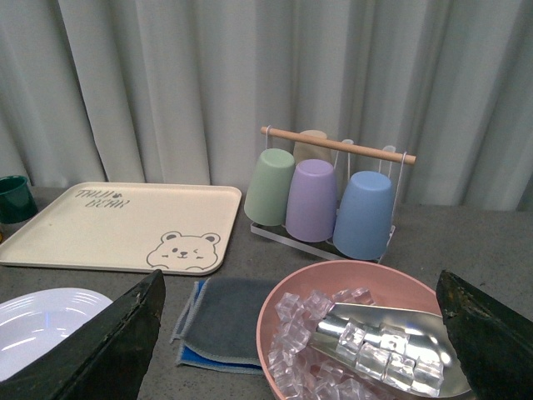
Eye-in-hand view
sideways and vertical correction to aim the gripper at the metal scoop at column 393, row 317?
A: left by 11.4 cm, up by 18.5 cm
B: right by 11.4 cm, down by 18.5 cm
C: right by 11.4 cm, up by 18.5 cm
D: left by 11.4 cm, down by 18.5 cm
B
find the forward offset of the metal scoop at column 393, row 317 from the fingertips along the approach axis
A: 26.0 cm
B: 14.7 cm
B
